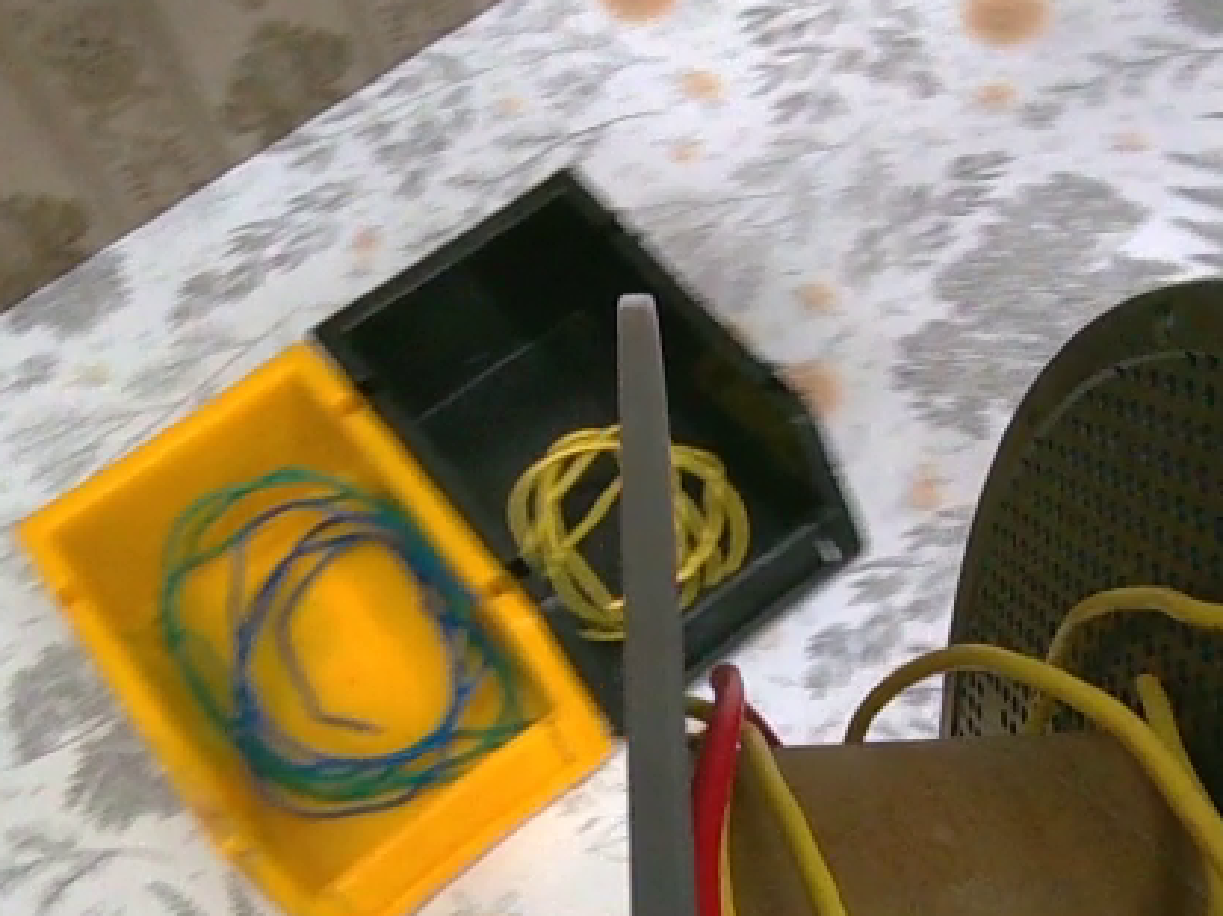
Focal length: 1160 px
viewer distance to the yellow bin: 379mm
the yellow bin max extent: 182mm
true width of the yellow bin: 120mm
